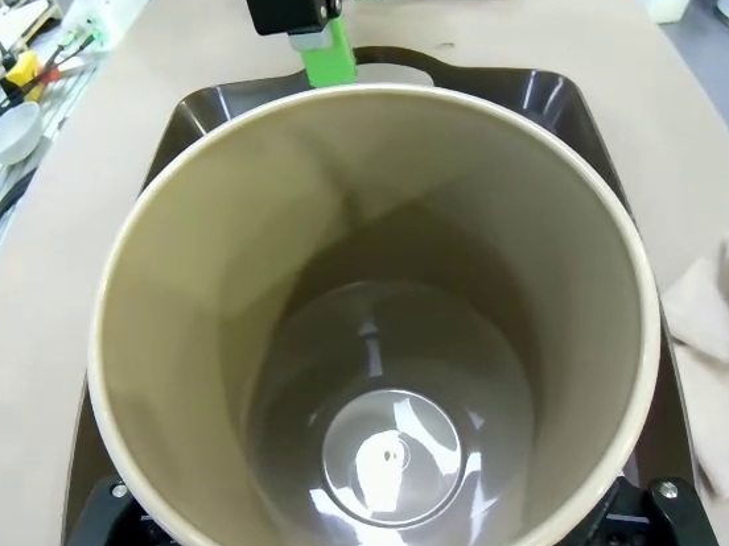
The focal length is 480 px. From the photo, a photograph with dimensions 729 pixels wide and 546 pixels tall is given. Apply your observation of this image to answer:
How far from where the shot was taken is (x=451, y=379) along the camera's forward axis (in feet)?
0.502

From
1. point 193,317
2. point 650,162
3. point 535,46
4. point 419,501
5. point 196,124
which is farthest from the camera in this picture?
point 535,46

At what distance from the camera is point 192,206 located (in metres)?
0.103

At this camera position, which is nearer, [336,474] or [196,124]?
[336,474]

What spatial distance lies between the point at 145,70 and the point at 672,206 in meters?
0.460

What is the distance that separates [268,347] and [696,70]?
7.942ft

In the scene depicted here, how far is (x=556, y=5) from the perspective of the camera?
0.396 metres

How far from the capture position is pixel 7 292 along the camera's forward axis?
0.923 feet

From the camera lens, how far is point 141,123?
0.355m

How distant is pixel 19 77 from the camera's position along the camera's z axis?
0.618 metres

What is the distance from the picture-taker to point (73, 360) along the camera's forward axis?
24.8 cm

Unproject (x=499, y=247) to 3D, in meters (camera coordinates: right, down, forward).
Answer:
(0.035, -0.007, 0.121)

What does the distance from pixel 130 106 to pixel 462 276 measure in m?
0.365

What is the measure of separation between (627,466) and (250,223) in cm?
19.3

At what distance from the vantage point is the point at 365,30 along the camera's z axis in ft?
1.271

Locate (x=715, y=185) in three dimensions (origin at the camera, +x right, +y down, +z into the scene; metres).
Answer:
(0.243, -0.061, 0.266)

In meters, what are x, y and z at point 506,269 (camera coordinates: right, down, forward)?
(0.038, -0.001, 0.124)

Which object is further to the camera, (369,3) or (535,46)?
(369,3)

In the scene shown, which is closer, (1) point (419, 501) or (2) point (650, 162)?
(1) point (419, 501)

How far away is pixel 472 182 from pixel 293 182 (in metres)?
0.044

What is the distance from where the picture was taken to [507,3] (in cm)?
40.1

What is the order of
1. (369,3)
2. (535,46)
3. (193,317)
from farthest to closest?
(369,3), (535,46), (193,317)

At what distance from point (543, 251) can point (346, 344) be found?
0.243 ft
